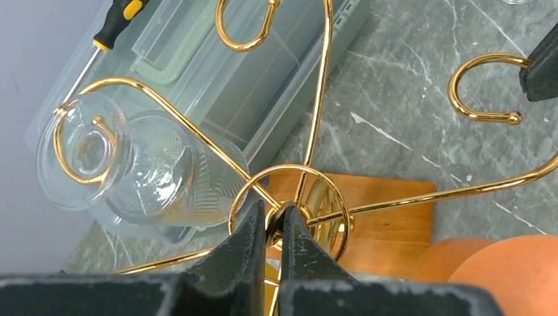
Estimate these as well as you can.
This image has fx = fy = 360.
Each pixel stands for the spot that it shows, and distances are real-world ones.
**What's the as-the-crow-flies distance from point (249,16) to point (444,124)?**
Approximately 28.0 cm

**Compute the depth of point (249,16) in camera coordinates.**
Approximately 35.1 cm

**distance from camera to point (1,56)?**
Approximately 40.7 cm

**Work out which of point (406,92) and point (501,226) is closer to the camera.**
Point (501,226)

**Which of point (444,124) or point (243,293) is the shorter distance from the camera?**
Point (243,293)

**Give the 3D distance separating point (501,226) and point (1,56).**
Approximately 60.1 cm

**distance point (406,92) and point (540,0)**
Approximately 19.7 cm

